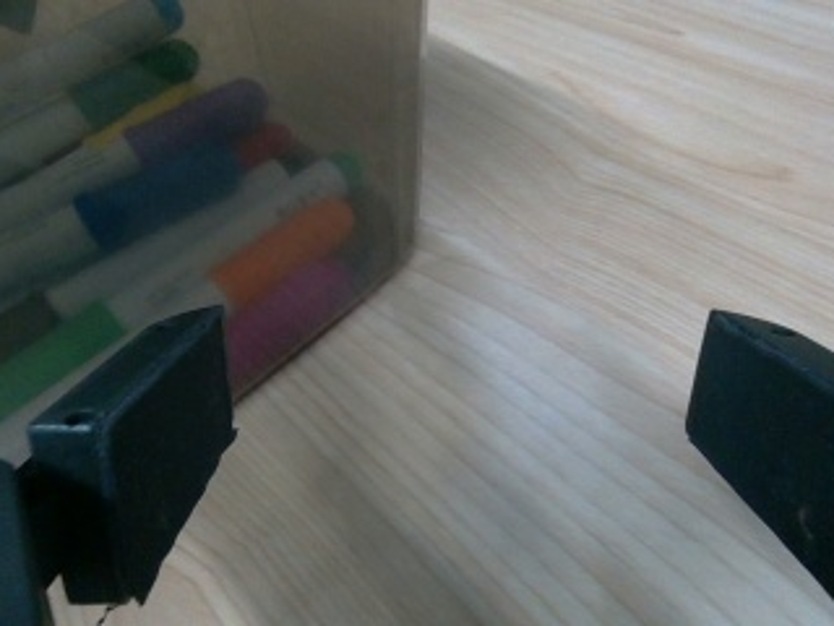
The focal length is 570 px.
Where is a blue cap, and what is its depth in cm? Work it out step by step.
Location: (152, 199)
Opposite edges: (149, 167), (171, 220)
Size in pixels = √((171 − 149)² + (220 − 167)²) = 57 px
Real size ≈ 1.2 cm
Depth = focal length × real size / size in pixels = 570 × 1.2 / 57 = 12.0 cm
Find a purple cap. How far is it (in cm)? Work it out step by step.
Location: (222, 113)
Opposite edges: (132, 150), (266, 96)
Size in pixels = √((266 − 132)² + (150 − 96)²) = 144 px
Real size ≈ 2.9 cm
Depth = focal length × real size / size in pixels = 570 × 2.9 / 144 = 11.5 cm
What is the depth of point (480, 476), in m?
0.139
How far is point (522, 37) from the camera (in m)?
0.256
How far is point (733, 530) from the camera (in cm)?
12.6
